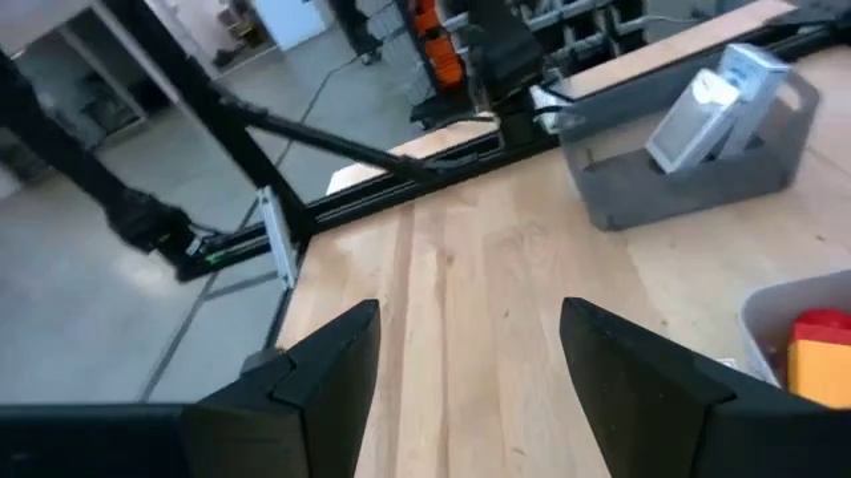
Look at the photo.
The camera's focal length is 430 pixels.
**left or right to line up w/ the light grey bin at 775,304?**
Right, no doubt.

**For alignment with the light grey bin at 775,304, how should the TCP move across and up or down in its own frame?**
It's 19.2 cm to the right and 6.6 cm down in the gripper's frame.

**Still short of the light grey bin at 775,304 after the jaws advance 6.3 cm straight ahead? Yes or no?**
Yes.

